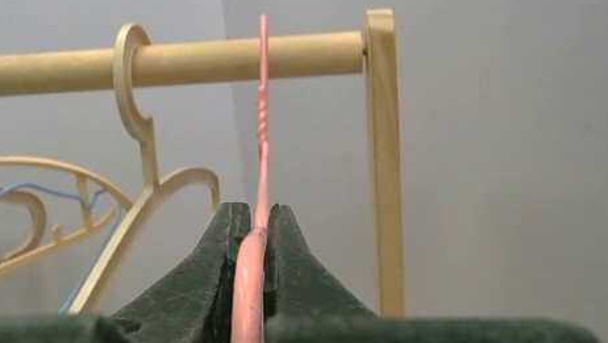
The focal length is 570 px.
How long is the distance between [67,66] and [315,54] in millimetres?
164

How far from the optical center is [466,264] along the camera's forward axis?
1.727 ft

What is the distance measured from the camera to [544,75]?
0.424 metres

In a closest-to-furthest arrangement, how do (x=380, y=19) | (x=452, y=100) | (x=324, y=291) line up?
(x=324, y=291) → (x=380, y=19) → (x=452, y=100)

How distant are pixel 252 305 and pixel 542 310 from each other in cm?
44.1

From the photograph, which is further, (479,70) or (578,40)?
(479,70)

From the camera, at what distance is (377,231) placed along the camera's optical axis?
0.389m

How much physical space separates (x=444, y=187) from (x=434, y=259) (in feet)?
0.246

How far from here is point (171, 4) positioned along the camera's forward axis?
29.07 inches

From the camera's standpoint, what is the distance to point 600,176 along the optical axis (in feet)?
1.333

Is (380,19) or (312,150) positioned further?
(312,150)

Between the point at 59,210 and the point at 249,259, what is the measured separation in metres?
0.627

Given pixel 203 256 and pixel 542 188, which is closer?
pixel 203 256

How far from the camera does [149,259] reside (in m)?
0.770

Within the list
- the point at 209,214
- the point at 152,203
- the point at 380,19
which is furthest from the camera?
the point at 209,214

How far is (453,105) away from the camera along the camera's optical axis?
0.499m

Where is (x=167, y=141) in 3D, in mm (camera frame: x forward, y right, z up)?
(759, -183, 41)

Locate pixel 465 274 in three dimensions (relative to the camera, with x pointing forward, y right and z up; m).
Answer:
(0.529, 0.146, -0.093)

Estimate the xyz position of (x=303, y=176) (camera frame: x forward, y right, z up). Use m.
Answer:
(0.698, -0.002, -0.006)

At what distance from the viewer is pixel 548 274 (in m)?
0.459

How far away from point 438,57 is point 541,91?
3.98 inches

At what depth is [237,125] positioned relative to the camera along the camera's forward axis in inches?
32.02

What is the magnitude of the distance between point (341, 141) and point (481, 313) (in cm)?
22.5
